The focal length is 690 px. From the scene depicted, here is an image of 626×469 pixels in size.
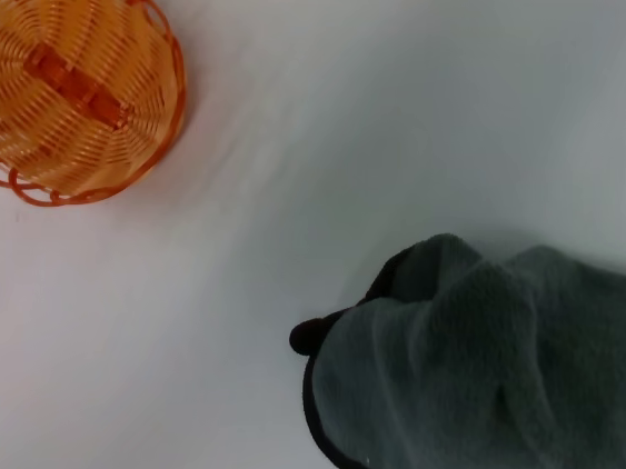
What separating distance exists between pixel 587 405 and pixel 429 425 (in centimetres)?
4.9

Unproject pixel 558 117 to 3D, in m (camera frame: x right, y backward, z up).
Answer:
(0.101, -0.290, 0.049)

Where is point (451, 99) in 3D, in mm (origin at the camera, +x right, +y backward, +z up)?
(59, -295, 58)

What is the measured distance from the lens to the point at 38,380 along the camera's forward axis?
1.077 ft

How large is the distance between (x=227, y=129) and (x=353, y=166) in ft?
0.194

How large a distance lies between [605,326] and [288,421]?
5.62 inches

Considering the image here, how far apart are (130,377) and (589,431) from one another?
200 mm

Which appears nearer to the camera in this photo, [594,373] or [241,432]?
[594,373]

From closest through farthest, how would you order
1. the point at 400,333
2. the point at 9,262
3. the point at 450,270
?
the point at 400,333, the point at 450,270, the point at 9,262

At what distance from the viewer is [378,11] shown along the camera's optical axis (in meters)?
0.297

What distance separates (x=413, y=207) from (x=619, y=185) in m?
0.083

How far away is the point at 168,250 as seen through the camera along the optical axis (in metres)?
0.317

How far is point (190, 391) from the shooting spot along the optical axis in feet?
1.046

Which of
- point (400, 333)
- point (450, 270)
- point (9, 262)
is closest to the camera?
point (400, 333)

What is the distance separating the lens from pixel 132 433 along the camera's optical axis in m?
0.322

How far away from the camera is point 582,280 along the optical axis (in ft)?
0.876

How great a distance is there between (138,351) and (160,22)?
15.2 cm

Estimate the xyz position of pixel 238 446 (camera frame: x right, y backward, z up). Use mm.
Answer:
(-34, -316, -96)

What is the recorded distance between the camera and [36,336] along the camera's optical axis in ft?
1.074

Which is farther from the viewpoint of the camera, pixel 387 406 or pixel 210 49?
pixel 210 49

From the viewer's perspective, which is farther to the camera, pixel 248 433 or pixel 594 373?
pixel 248 433

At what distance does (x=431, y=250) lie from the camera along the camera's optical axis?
0.934 ft

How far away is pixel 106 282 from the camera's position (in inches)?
12.64
